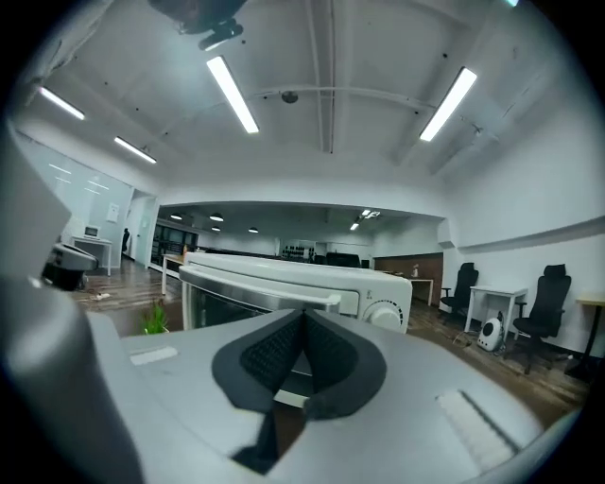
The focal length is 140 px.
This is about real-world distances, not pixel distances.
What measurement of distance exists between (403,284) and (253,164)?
11.562ft

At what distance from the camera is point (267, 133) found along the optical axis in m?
2.483

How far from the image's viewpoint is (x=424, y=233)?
2.975 meters

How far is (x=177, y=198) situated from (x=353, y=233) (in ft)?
17.399

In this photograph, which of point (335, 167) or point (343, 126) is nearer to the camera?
point (343, 126)

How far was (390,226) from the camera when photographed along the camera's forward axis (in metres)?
4.110

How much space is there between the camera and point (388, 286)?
0.520 feet

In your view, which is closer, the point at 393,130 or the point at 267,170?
the point at 393,130

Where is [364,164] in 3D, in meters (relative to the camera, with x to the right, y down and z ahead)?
(1.268, -1.587, 2.645)

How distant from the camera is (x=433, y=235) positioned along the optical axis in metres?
2.711

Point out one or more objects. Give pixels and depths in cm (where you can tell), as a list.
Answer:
- knob [386, 315]: 14.7 cm
- door handle [254, 283]

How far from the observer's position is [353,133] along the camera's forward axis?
7.401 ft

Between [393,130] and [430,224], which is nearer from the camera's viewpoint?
[393,130]

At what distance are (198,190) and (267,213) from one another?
83.68 inches

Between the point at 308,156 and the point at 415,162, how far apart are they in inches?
92.59

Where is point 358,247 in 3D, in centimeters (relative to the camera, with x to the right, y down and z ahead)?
(169.4, 22.3, 422.3)

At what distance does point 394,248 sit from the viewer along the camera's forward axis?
4.008 metres

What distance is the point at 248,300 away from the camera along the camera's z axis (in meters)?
0.167
